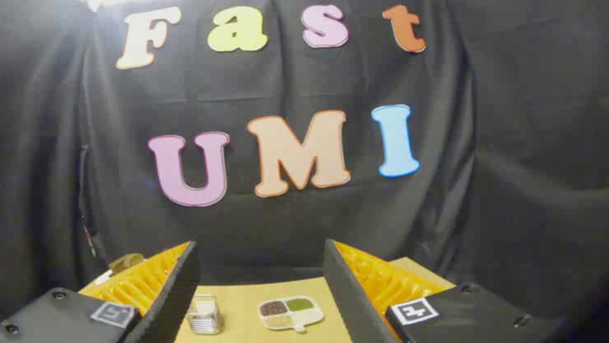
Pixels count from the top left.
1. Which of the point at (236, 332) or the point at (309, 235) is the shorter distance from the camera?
The point at (236, 332).
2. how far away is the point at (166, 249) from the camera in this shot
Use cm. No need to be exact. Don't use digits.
Eighty-four centimetres.
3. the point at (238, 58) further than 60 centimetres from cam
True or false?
True.
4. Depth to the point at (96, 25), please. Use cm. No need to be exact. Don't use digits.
Seventy-two centimetres.
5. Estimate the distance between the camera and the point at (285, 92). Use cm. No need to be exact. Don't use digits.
Ninety-one centimetres.
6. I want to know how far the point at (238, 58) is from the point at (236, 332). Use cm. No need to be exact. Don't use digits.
Ninety-eight centimetres.
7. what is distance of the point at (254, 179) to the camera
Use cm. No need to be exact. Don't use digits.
Eighty-nine centimetres.
